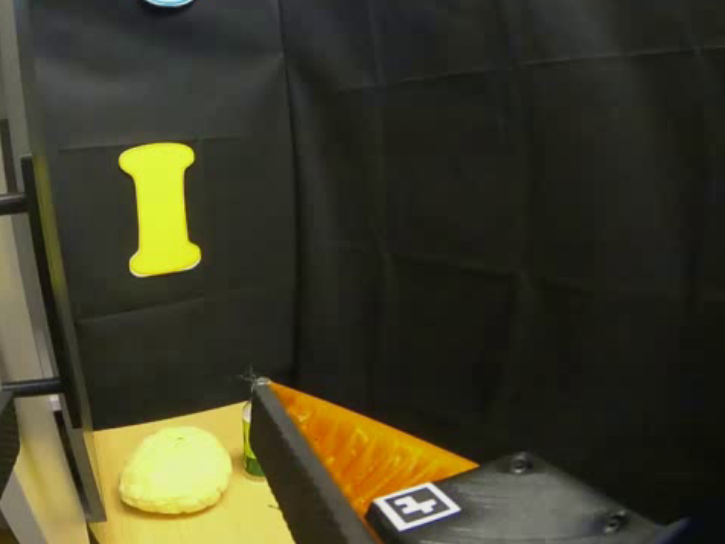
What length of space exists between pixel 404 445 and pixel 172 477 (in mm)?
676

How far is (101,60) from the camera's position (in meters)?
0.810

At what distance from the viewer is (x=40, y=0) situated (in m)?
0.683

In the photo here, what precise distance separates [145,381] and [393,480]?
1.108 meters

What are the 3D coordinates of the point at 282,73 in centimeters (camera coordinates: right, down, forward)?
(-16.7, -53.8, 108.9)

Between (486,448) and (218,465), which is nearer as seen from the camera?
(218,465)

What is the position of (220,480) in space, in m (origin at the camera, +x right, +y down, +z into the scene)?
(-0.179, 0.378, 0.695)

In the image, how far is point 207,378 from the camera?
1.175 metres

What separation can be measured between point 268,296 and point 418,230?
18.26 inches

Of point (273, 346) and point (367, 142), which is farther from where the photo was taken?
point (273, 346)

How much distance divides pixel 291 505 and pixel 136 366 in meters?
1.062

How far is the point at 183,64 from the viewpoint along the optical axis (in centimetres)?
93.2

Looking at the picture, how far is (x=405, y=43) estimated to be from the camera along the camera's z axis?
0.828 meters

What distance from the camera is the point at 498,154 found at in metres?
0.771

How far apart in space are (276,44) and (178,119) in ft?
1.116

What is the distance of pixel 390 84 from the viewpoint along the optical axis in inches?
34.94

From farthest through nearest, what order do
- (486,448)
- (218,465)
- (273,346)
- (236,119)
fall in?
(273,346), (236,119), (486,448), (218,465)

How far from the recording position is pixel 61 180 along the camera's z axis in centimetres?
81.6

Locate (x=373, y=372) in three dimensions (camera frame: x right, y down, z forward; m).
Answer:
(0.041, 0.253, 1.104)

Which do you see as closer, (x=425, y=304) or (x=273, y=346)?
(x=425, y=304)

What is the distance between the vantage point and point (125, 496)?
2.111 feet

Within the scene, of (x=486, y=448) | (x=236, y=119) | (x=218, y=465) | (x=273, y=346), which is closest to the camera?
(x=218, y=465)

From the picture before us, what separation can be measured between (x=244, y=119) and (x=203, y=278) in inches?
17.00
